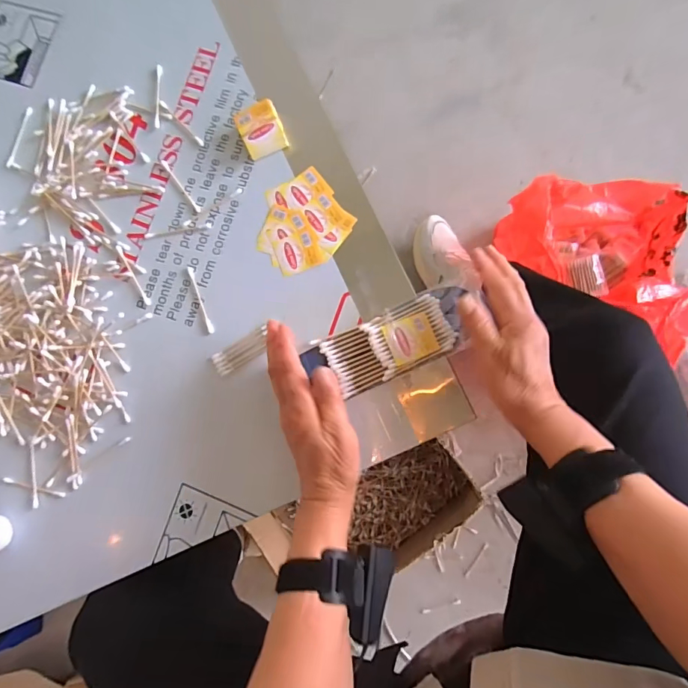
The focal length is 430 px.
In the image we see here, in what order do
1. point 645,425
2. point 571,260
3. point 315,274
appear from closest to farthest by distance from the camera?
point 645,425 < point 315,274 < point 571,260

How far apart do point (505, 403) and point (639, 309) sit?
0.462 meters

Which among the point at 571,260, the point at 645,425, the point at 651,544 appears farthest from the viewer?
the point at 571,260

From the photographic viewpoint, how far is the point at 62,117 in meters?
0.480

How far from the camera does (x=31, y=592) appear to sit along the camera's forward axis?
1.436ft

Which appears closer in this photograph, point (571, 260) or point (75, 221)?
point (75, 221)

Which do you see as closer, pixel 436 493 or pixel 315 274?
pixel 315 274

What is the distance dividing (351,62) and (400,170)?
0.917 ft

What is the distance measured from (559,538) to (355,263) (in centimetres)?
29.0

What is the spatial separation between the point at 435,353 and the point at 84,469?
0.373 m

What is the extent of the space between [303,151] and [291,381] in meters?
0.247

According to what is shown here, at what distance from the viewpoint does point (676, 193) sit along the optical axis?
2.195 ft

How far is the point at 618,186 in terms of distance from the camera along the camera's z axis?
0.696 meters

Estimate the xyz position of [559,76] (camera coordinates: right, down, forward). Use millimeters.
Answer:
(442, -548, 887)

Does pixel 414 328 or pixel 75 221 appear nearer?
pixel 414 328

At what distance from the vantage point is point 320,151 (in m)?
0.443

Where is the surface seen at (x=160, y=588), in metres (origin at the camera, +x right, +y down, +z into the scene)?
(-0.217, 0.289, 0.510)

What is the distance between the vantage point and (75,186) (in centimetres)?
47.0

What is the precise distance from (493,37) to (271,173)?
78.7cm

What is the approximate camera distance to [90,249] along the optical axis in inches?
18.31

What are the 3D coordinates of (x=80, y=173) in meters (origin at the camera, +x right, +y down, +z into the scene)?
(-0.287, -0.185, 0.471)

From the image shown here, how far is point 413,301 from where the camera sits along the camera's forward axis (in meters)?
0.413

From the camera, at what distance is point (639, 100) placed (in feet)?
2.774
